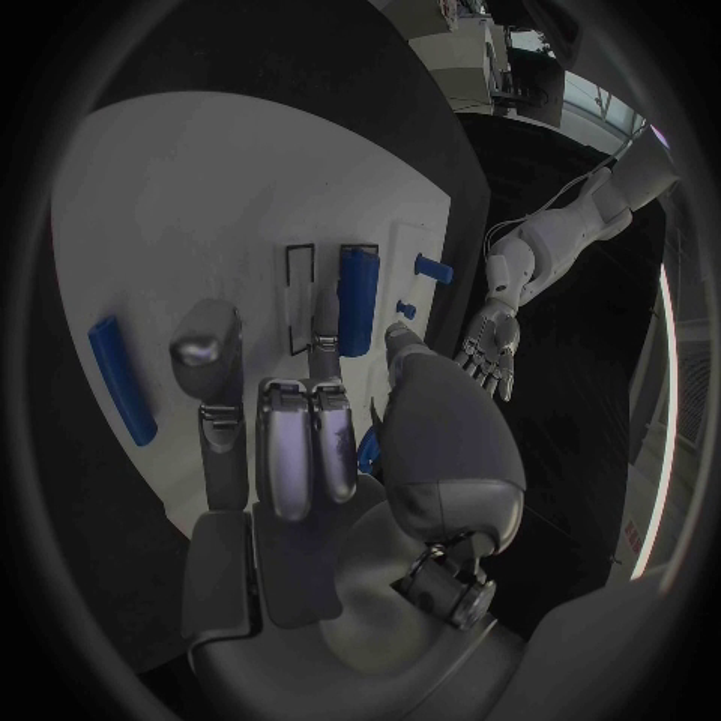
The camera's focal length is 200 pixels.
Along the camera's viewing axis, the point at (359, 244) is 146 millimeters out.
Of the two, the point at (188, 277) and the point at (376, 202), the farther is the point at (376, 202).
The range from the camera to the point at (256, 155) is 77 millimeters.
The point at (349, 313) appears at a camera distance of 141 millimeters.
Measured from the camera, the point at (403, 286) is 223 millimeters away.
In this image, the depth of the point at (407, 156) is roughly 163 millimeters.
